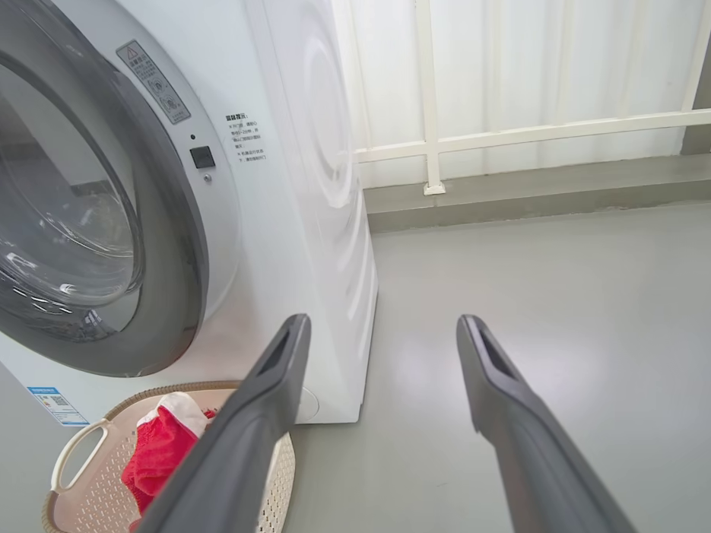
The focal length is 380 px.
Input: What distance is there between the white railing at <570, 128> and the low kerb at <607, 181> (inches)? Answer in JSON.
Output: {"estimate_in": 8.4}
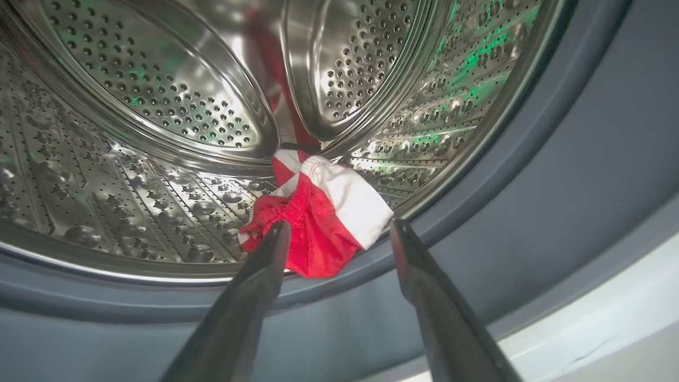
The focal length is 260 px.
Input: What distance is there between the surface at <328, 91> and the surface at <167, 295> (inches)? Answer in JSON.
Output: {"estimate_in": 12.4}
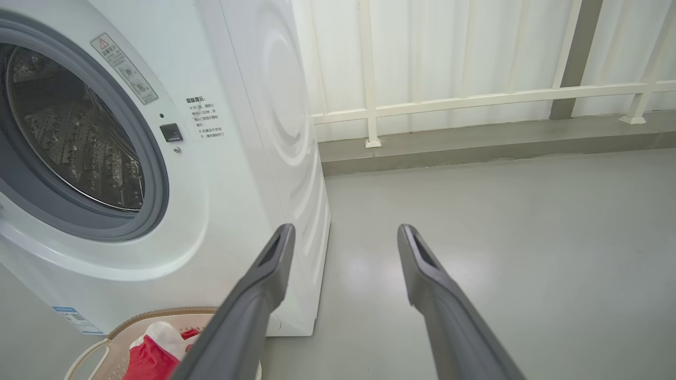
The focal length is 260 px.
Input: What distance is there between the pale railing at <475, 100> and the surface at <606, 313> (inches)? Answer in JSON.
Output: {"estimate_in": 37.3}
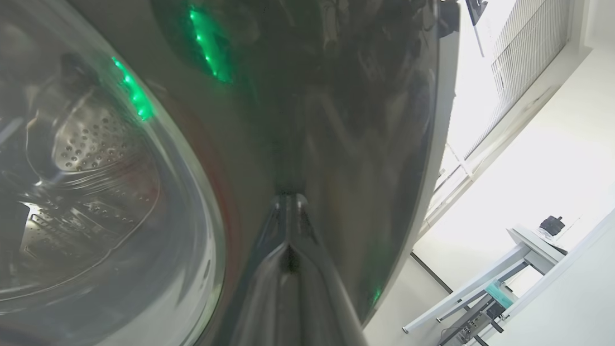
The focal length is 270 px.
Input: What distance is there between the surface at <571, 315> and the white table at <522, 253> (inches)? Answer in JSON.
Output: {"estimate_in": 13.5}
